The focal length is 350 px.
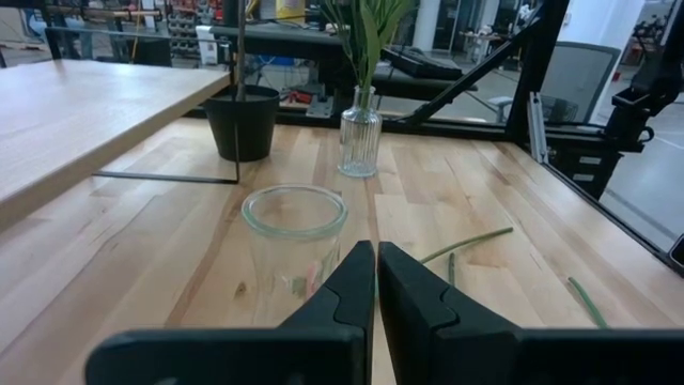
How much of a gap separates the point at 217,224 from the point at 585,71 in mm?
2423

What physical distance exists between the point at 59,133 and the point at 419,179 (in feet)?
1.404

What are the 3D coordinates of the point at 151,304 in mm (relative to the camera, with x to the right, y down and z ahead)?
(-158, 88, 279)

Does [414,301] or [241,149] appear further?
[241,149]

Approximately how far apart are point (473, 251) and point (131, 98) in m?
0.358

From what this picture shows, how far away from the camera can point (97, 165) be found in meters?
0.198

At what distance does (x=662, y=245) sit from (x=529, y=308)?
22.8 cm

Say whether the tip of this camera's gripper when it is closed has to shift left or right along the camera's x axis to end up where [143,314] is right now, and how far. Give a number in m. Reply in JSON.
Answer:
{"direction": "left", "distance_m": 0.168}

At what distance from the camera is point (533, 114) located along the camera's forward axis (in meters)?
0.703

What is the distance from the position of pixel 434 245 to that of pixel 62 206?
1.400 feet

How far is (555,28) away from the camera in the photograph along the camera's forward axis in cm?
66.7

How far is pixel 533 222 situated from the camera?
0.432m

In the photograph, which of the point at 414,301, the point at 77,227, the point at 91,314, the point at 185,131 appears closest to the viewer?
the point at 414,301

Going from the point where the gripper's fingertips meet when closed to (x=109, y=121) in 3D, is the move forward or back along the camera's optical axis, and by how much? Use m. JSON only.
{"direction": "forward", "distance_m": 0.126}

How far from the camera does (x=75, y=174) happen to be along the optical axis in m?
0.182

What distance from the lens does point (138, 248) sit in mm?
340

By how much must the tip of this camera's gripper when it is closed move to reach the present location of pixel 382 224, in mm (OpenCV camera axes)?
(33, 14, 298)

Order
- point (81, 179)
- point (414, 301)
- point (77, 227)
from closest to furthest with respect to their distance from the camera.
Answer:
point (414, 301), point (81, 179), point (77, 227)

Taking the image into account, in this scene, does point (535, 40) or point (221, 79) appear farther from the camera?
point (535, 40)

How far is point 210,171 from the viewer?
502 mm

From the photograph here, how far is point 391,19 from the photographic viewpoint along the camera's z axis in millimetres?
495

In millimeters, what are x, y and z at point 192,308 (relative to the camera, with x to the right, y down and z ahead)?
(-123, 91, 278)

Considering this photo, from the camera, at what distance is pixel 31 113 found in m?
0.235

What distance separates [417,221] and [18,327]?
1.222 feet

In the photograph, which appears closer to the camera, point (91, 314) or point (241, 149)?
point (91, 314)

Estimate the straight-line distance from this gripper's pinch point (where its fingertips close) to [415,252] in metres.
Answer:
0.264

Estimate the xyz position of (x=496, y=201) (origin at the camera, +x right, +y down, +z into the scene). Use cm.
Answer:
(20.9, 0.8, 47.7)
